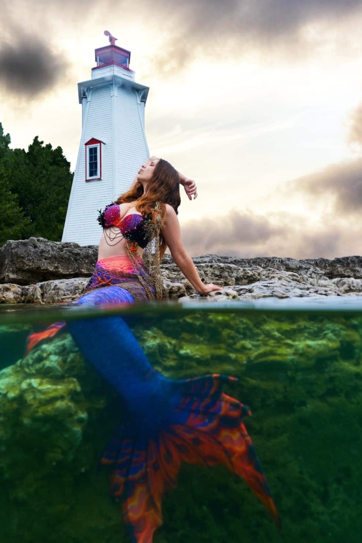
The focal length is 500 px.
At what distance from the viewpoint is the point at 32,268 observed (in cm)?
752

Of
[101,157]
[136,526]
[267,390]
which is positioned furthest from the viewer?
[101,157]

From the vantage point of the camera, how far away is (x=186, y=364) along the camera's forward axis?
3.66 metres

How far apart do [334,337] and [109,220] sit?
2.25 metres

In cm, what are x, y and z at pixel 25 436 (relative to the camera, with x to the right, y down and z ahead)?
(-102, 108, 328)

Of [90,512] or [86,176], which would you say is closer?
[90,512]

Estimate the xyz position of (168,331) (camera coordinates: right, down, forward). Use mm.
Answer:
(-93, 457, 3831)

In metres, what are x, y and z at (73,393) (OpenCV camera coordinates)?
(-0.73, 0.83, 3.39)

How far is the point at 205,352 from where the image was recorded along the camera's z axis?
12.2 feet

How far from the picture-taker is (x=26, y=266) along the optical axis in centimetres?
750

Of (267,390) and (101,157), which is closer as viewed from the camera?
(267,390)

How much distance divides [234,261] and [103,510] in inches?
234

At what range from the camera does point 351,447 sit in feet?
12.1

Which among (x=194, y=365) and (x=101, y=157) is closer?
(x=194, y=365)

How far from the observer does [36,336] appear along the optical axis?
374 cm

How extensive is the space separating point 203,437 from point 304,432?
0.86 m

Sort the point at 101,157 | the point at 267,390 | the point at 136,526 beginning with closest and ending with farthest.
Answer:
the point at 136,526 < the point at 267,390 < the point at 101,157

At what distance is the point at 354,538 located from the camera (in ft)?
11.5

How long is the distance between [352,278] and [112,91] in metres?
17.8

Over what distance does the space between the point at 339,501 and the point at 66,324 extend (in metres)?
2.28

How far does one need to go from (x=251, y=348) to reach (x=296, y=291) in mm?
2064

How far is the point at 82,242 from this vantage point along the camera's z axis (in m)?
21.0

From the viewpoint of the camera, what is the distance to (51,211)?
3190cm
